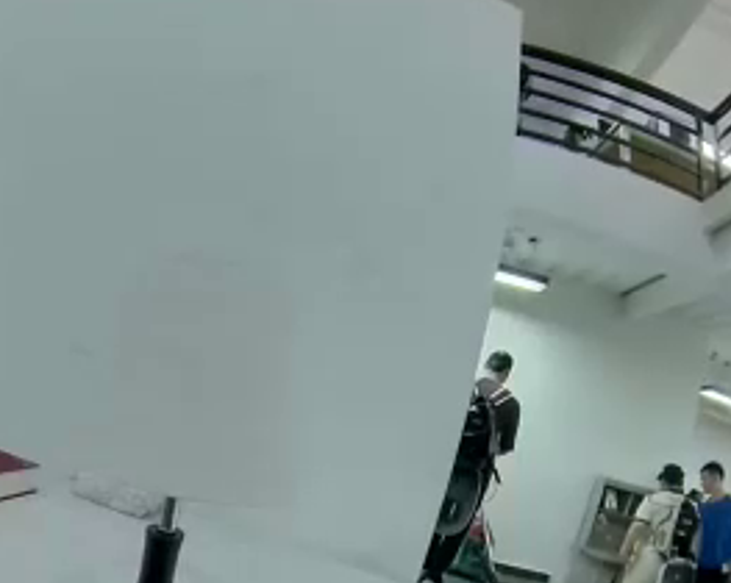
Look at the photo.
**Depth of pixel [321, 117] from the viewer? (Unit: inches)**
Roughly 37.3 inches

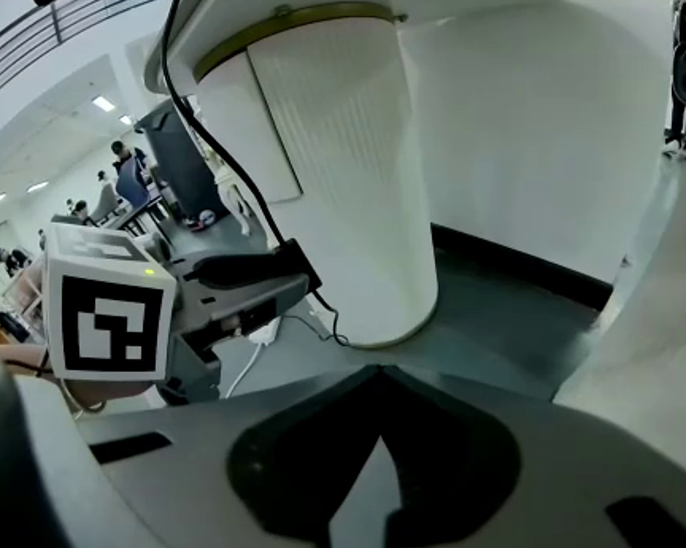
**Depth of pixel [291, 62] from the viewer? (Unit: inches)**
Roughly 9.7 inches

